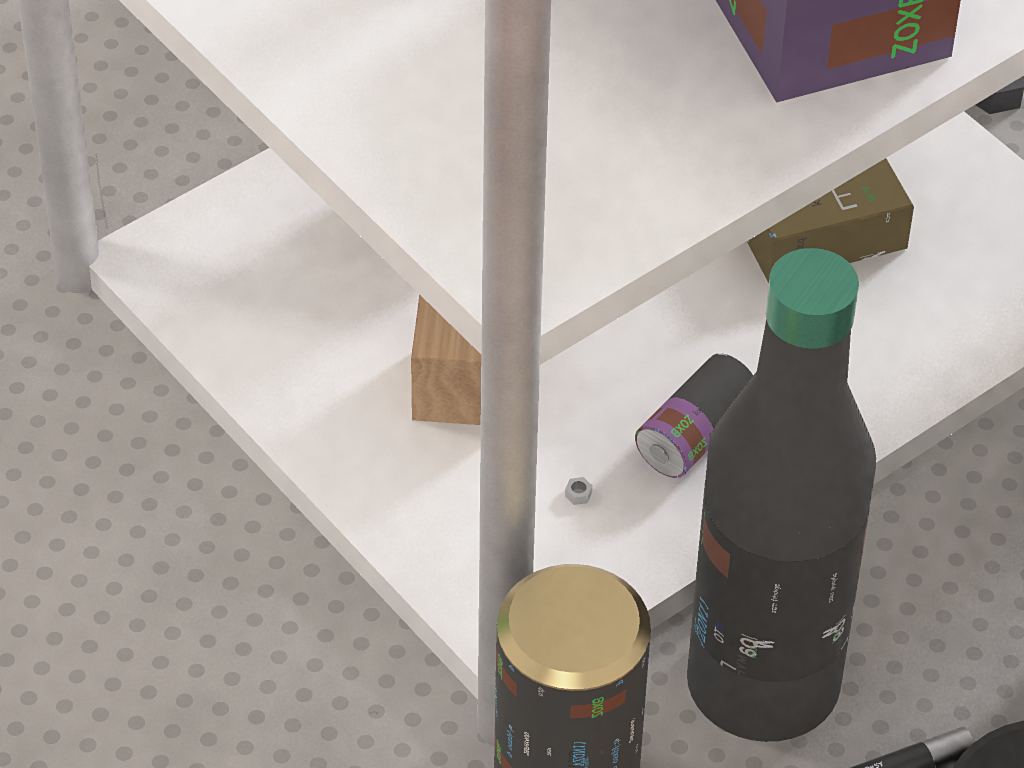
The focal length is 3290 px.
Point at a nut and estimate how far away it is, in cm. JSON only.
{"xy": [578, 485], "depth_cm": 131.5}
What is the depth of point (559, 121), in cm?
116.1
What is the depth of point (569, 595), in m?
1.135
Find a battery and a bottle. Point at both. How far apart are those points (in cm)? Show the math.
Battery: pixel (691, 416), depth ≈ 130.9 cm
Bottle: pixel (784, 516), depth ≈ 115.1 cm
Gap across the image ≈ 4.1 cm
Depth gap = 130.9 - 115.1 = 15.8 cm
Total distance = √(gap across the image² + depth gap²) = √(4.1² + 15.8²) = 16.3 cm
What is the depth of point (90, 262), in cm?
138.9
